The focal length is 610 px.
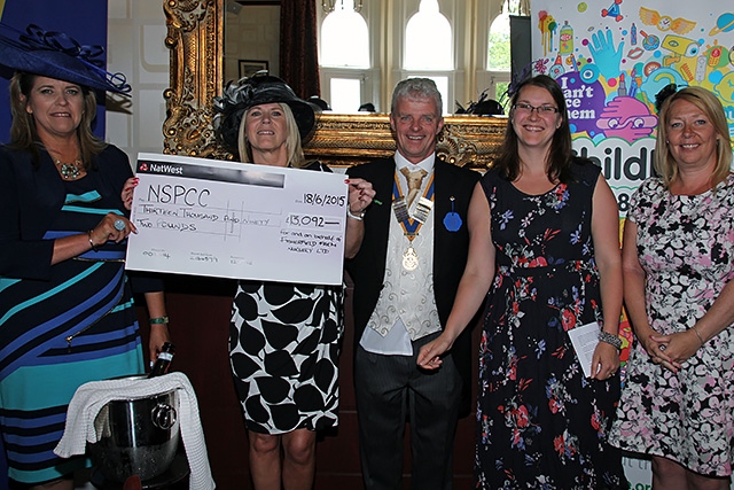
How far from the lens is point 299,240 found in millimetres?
2229

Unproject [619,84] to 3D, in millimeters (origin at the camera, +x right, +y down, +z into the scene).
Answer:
(1101, -699, 2674)

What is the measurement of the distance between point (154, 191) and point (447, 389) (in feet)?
4.32

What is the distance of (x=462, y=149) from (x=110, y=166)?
4.96 feet

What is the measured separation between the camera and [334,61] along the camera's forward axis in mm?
2779

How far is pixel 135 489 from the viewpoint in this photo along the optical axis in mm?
1483

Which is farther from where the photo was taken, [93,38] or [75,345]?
[93,38]

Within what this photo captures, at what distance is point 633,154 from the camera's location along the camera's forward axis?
105 inches

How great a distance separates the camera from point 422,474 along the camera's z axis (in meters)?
2.44

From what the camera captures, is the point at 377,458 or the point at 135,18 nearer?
the point at 377,458

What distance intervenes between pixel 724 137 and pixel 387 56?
1.39 m

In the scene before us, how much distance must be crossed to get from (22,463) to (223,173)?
4.01ft

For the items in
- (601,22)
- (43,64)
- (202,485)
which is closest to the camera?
(202,485)

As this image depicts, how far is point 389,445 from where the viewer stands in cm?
244

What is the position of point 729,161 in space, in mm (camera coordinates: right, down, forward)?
(1289, -297, 2182)

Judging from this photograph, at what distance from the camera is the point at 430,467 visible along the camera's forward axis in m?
2.42

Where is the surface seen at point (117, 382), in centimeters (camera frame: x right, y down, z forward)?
(-69, 38, 170)

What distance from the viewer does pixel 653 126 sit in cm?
265

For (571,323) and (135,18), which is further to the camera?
(135,18)

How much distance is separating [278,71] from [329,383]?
142cm

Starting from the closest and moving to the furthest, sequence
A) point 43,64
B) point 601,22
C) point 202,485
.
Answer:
point 202,485 < point 43,64 < point 601,22

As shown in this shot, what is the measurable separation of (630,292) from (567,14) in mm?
1267

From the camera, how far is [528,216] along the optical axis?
218 cm
